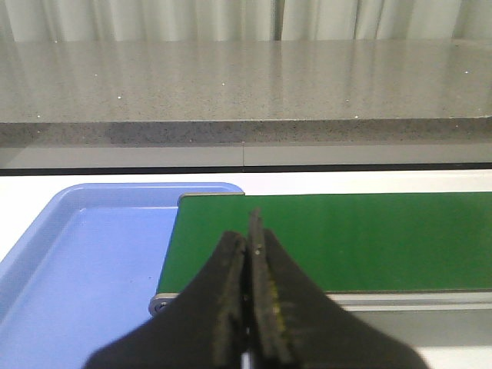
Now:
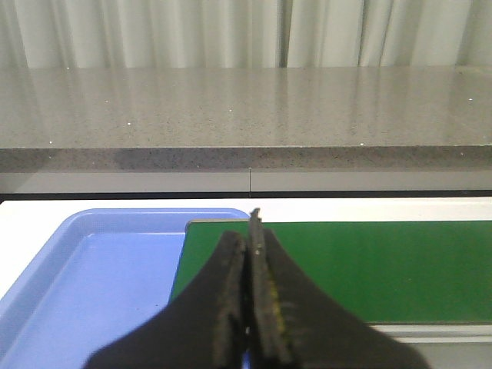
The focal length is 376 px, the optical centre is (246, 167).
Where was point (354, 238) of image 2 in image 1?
[348, 210]
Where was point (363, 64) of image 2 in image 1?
[358, 38]
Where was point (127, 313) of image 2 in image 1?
[120, 285]
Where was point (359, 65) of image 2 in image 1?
[354, 38]
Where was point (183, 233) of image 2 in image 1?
[175, 207]
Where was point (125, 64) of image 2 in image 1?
[115, 37]
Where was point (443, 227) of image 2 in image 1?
[436, 198]
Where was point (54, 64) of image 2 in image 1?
[42, 38]
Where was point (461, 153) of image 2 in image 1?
[456, 125]
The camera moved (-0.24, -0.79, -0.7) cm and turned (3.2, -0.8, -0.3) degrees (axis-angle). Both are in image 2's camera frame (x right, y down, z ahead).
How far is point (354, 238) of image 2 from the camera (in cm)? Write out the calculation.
In image 1: (348, 210)
Lens distortion: small
Without the rotation = (348, 210) rotated by (-3.2, 0.8, 0.3) degrees = (354, 232)
Disparity in y = 232 − 238 = -6 px, too small to triangulate
Estimated depth ≈ 42.1 cm
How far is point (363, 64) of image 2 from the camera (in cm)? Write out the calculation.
In image 1: (358, 38)
Lens distortion: small
Without the rotation = (358, 38) rotated by (-3.2, 0.8, 0.3) degrees = (362, 61)
Disparity in y = 61 − 64 = -3 px, too small to triangulate
Estimated depth ≈ 106.7 cm
